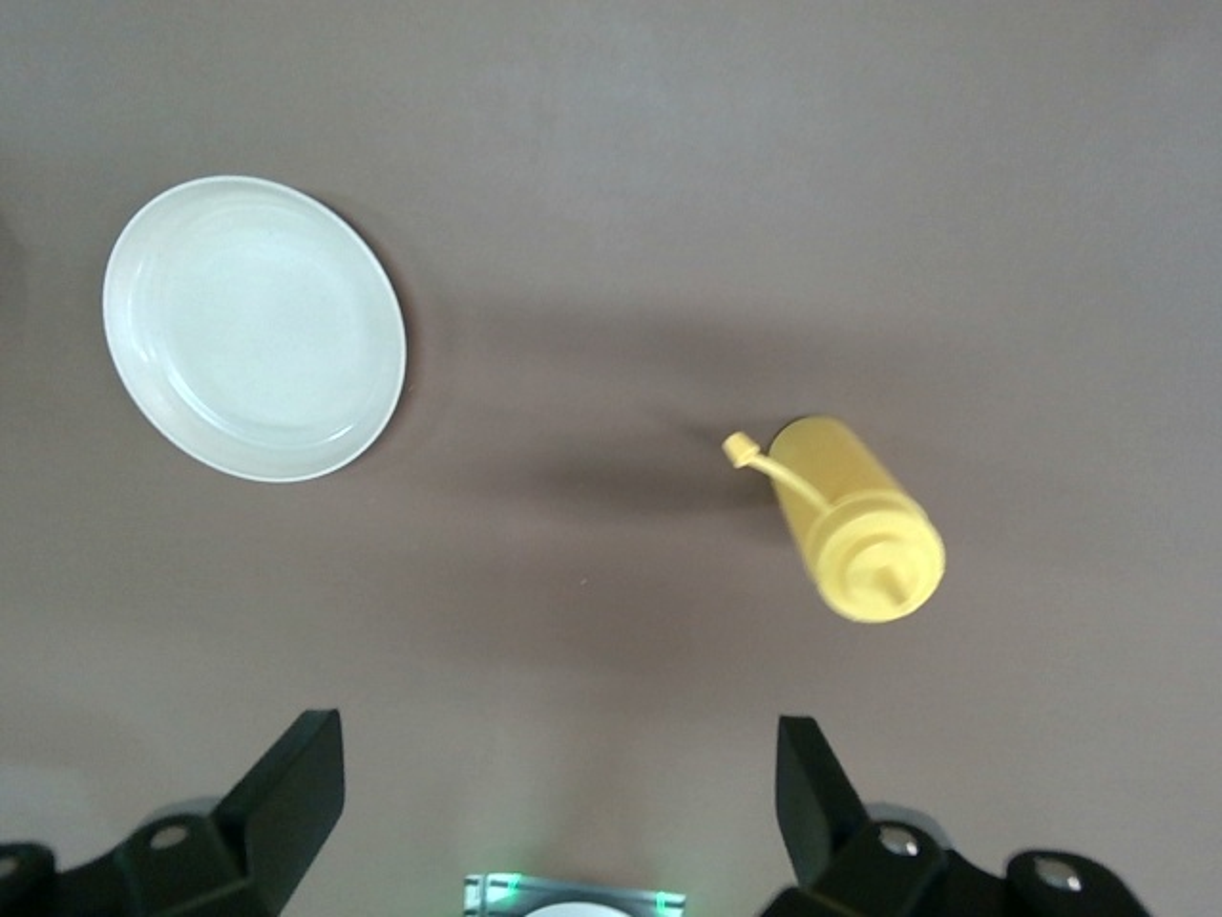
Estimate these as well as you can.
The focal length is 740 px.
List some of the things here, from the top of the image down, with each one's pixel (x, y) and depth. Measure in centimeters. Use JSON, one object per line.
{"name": "white plate", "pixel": [252, 327], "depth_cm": 49.5}
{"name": "yellow squeeze bottle", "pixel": [871, 553], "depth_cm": 35.1}

